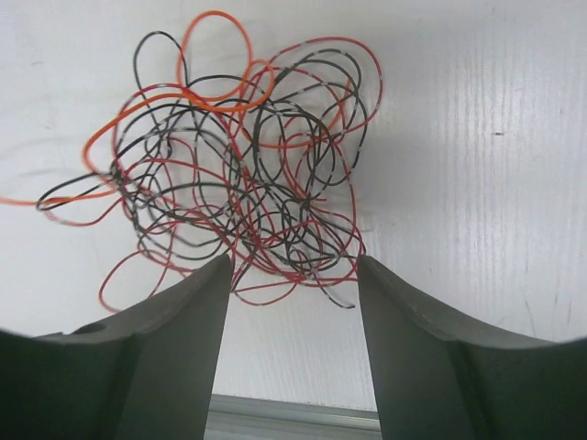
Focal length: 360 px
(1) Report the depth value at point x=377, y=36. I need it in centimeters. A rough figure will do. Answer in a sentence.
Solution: Seen from the camera, point x=377, y=36 lies at a depth of 19 cm.
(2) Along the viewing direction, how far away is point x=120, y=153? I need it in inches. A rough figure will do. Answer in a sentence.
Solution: The estimated depth of point x=120, y=153 from the camera is 10 in.
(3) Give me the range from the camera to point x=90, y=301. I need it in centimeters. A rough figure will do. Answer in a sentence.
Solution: The camera is separated from point x=90, y=301 by 31 cm.
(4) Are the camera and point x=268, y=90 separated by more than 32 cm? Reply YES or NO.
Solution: NO
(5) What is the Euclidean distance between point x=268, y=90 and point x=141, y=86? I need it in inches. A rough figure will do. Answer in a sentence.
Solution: The estimated distance from point x=141, y=86 to point x=268, y=90 is 4 in.
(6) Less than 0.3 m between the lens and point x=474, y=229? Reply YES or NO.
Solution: YES
